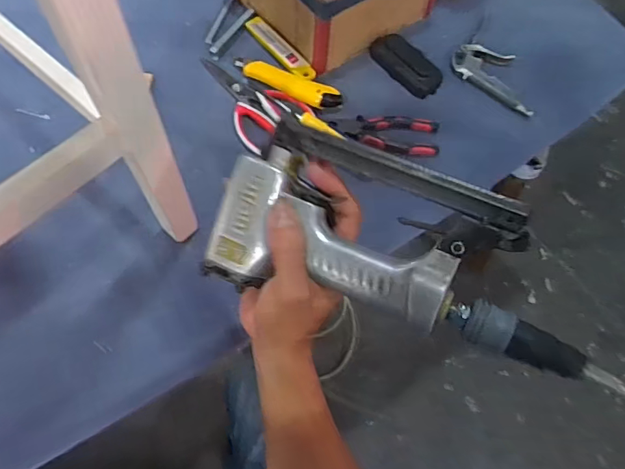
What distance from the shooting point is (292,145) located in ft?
1.156

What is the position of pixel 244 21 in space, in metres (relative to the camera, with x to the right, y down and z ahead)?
(-0.099, -0.310, 0.714)

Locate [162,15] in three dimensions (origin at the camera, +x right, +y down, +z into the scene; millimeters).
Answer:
(-224, -326, 729)

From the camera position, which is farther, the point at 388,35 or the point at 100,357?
the point at 388,35

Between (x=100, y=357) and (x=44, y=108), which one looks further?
(x=44, y=108)

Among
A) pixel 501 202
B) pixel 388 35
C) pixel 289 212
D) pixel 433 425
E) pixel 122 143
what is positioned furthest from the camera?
pixel 433 425

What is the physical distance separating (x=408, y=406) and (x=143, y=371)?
34.15 inches

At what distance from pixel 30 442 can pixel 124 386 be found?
0.106m

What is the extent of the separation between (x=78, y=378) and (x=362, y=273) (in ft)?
1.172

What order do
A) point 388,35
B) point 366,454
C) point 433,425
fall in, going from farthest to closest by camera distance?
point 366,454
point 433,425
point 388,35

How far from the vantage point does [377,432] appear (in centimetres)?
131.0

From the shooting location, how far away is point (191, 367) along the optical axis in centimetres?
51.7

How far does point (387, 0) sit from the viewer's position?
0.668 m

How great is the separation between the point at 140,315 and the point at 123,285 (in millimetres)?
37

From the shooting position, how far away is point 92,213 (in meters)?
0.559

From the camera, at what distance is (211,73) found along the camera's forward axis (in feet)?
2.220

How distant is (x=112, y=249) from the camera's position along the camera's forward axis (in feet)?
1.775

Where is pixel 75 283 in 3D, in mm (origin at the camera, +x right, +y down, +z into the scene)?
(-257, 53, 531)

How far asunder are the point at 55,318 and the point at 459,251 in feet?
1.421

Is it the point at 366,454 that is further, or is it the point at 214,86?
the point at 366,454

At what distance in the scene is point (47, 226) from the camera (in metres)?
0.551

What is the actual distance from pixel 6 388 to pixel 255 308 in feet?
1.066

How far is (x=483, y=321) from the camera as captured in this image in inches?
11.84
